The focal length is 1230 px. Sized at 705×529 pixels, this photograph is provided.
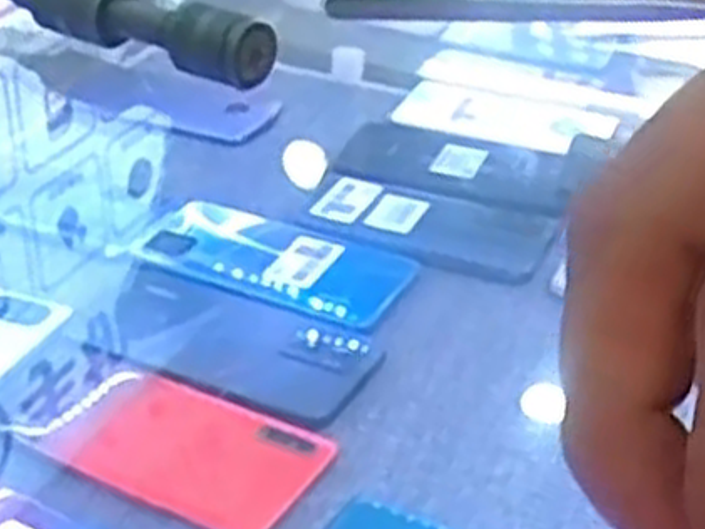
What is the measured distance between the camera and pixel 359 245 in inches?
29.34

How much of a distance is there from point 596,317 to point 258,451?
46.5 cm

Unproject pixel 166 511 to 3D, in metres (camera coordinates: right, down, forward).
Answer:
(-0.082, 0.110, 0.567)

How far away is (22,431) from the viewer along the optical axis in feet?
1.991

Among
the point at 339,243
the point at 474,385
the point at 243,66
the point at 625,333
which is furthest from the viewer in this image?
the point at 339,243

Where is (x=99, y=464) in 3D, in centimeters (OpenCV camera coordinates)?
(-11.6, 9.3, 59.1)

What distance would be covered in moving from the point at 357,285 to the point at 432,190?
0.114 meters

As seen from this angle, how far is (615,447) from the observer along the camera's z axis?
13.5cm

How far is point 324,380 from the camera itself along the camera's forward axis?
639mm

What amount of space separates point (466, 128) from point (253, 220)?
0.231 m

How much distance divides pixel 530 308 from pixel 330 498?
0.192 meters

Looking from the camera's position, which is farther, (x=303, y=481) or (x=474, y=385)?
(x=474, y=385)

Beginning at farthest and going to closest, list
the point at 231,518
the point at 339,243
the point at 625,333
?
the point at 339,243, the point at 231,518, the point at 625,333

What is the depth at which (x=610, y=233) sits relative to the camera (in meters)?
0.138

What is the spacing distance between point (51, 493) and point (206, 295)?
164 millimetres

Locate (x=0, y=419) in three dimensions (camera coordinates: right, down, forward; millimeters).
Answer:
(-167, 74, 613)

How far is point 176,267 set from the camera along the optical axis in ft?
2.393

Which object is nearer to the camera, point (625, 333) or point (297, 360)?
point (625, 333)

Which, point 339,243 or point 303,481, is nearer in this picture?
point 303,481

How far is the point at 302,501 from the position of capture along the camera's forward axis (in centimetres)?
57.0

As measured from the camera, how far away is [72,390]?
632mm

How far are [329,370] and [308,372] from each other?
0.011 metres

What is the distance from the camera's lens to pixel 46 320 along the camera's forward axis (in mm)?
683
